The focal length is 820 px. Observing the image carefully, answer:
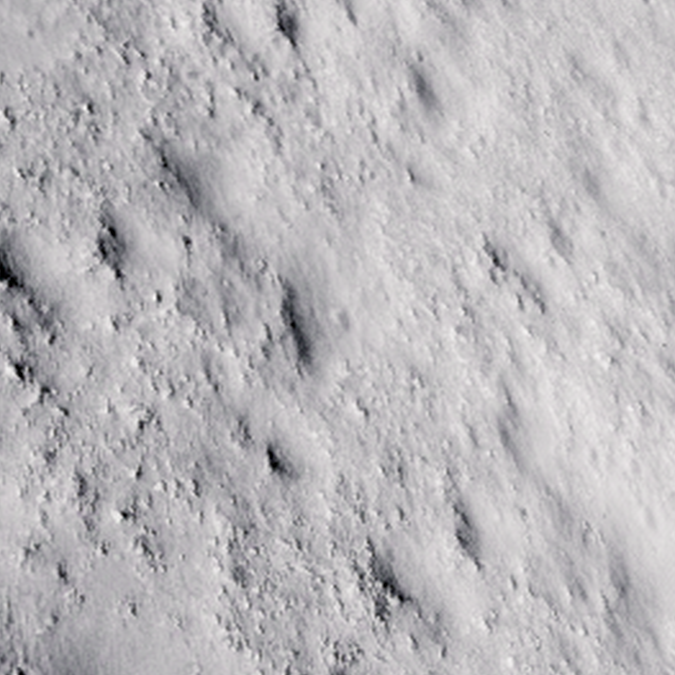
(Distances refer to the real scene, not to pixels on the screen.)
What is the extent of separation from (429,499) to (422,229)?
3.01 meters

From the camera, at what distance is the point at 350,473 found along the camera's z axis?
7490 millimetres

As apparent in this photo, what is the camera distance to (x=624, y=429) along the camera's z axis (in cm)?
986

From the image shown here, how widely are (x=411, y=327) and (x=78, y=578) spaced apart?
4341 millimetres

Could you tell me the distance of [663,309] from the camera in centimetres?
1104

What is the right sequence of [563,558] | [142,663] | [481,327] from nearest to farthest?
1. [142,663]
2. [563,558]
3. [481,327]

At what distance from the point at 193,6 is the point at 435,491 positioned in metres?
5.59

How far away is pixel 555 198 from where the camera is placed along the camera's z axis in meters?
10.9

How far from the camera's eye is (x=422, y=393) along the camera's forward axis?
27.5 ft

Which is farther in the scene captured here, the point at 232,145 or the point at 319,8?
the point at 319,8

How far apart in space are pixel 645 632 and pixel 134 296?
5.86 m

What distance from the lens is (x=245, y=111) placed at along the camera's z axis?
27.7ft

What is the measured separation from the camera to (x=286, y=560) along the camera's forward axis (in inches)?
266

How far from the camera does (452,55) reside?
36.1ft

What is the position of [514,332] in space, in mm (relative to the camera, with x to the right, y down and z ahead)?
(1819, -103, 9575)

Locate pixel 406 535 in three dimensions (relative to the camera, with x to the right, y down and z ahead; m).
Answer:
(0.52, 1.68, 7.61)

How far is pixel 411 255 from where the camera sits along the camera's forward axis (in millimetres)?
9098

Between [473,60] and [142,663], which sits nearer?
[142,663]

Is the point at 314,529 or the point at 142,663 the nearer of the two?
the point at 142,663

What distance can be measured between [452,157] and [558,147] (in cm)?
186

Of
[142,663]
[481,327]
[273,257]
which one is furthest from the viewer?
[481,327]

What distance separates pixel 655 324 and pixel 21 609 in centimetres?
825

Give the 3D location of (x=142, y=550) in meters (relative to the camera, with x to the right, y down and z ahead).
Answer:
(-1.45, 1.54, 5.98)
